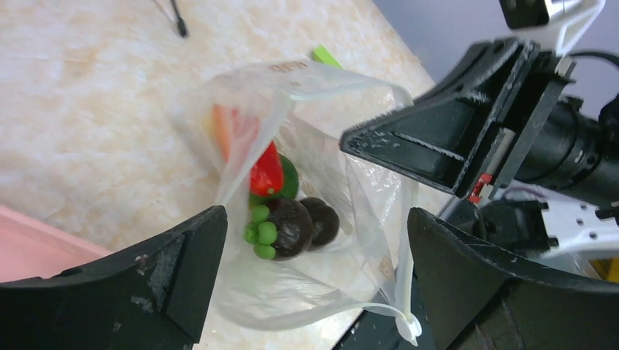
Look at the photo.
(1) If this image were displayed normally, would the part of the pink basket at x=41, y=251 show up on the right or left half?
(1) left (2) right
Solution: (1) left
(2) Does a leftward nudge carry the pink basket at x=41, y=251 away from the centre or toward the centre of the image?
(1) toward the centre (2) away from the centre
Solution: (2) away from the centre
